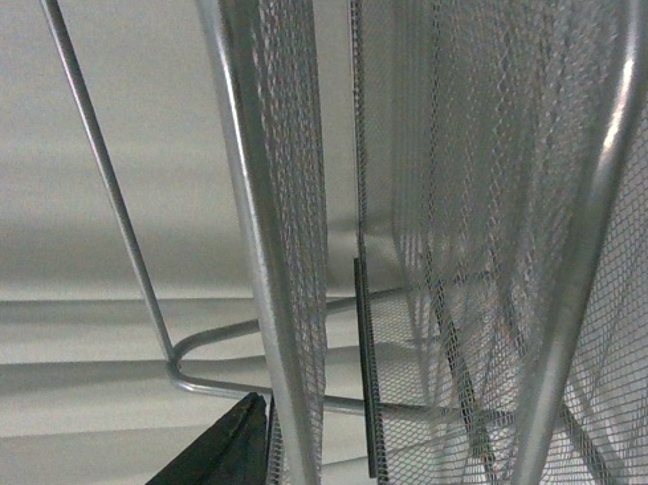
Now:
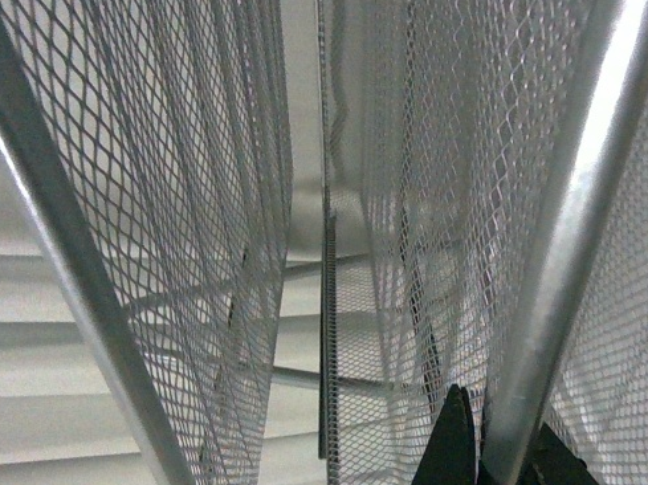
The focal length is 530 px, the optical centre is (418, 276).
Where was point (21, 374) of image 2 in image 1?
[74, 411]
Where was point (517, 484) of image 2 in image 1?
on the gripper
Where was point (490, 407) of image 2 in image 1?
on the gripper
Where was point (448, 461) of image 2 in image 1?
on the gripper
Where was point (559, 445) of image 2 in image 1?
on the gripper
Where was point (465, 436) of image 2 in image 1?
on the gripper
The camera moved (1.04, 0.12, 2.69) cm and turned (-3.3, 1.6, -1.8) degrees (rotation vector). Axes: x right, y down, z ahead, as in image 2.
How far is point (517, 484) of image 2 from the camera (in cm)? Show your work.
Match in image 1: it moves with the camera, so can't triangulate
Depth by eye ≈ 7.8 cm
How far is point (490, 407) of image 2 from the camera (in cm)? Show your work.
Match in image 1: it moves with the camera, so can't triangulate
Depth by eye ≈ 7.8 cm
